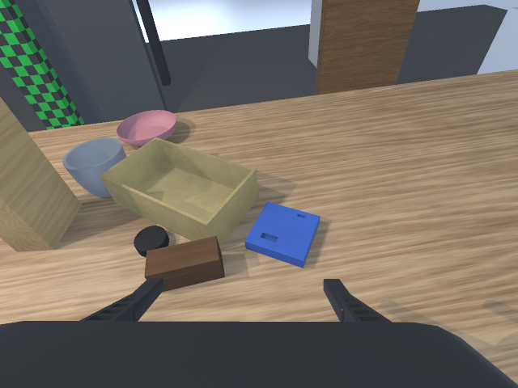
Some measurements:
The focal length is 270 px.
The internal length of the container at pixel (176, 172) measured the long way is 18.7 cm.
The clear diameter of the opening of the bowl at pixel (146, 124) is 11.4 cm.
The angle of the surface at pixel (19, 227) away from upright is 0 degrees.
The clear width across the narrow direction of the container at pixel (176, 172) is 10.2 cm.
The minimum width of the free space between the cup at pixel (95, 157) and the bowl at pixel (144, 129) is 4.4 cm.
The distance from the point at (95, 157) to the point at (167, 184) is 13.5 cm.
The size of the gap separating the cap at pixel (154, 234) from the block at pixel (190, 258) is 2.0 cm.
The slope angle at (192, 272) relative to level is 90 degrees.
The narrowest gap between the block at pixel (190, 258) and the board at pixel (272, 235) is 3.1 cm.
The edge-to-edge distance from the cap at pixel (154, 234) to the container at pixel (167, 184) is 0.7 cm.
